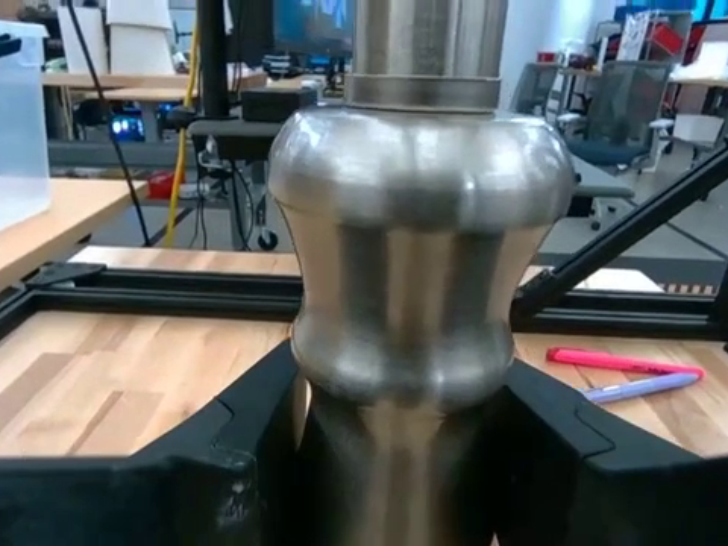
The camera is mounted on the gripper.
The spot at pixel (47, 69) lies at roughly 198 centimeters from the camera.
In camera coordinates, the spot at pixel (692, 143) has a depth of 483 centimeters.
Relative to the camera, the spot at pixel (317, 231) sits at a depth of 7 centimeters.
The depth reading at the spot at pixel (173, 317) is 50 centimeters.
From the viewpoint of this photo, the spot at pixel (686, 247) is 328 centimeters away.
